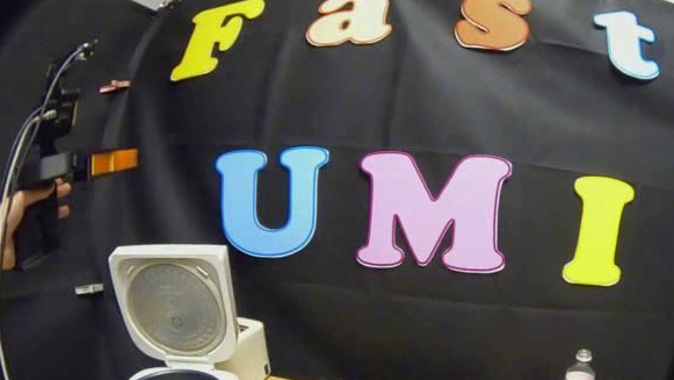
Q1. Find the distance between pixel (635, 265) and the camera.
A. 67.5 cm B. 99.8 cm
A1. A. 67.5 cm

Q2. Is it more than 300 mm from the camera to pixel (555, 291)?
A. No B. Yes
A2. B. Yes

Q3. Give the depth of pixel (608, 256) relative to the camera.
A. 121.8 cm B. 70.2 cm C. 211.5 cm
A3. B. 70.2 cm

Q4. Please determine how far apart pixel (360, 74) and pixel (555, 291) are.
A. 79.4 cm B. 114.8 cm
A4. A. 79.4 cm

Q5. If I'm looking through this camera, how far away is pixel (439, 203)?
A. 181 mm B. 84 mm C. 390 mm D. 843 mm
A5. D. 843 mm

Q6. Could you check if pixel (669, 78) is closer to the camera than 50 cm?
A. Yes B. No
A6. B. No

